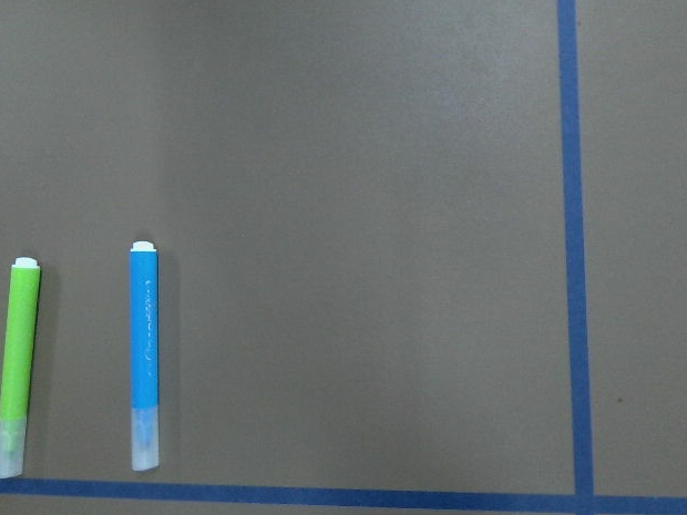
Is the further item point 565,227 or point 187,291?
point 187,291

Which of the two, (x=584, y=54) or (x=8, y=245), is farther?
(x=8, y=245)

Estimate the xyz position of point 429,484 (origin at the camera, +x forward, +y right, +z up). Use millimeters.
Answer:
(293, 49, -130)

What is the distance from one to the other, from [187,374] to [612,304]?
251 mm

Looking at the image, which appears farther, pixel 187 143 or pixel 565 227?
pixel 187 143

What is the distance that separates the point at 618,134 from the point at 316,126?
175 millimetres

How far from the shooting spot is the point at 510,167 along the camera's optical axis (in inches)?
11.68

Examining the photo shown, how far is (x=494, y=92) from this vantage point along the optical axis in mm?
300

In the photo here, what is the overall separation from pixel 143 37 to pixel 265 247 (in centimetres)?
15.8

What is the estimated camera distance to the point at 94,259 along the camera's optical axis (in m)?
0.321

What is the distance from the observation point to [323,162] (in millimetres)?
308

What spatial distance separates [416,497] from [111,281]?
0.737 feet

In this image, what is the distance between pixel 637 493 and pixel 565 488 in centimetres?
3.8

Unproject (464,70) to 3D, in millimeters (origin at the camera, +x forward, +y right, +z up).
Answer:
(302, 72, 111)

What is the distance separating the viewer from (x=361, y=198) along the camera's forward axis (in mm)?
305

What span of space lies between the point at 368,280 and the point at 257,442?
0.383 feet

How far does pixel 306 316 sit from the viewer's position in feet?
1.002

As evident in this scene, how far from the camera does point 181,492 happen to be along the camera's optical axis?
30.8 centimetres

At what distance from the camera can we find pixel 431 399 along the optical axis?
0.295m

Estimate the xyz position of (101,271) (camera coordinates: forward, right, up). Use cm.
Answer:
(32.0, -15.2, -0.9)

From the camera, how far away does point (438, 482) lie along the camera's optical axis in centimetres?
29.3
